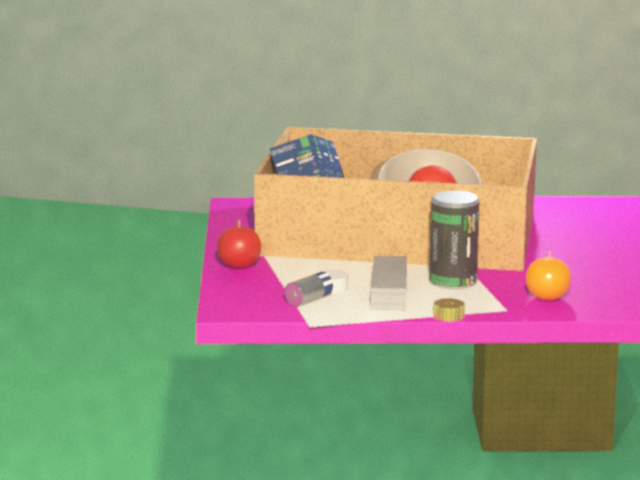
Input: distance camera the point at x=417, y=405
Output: about 14.6 feet
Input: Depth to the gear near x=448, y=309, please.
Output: about 8.3 feet
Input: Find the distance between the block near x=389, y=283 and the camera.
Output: about 8.5 feet
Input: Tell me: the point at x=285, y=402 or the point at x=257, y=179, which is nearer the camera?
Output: the point at x=257, y=179
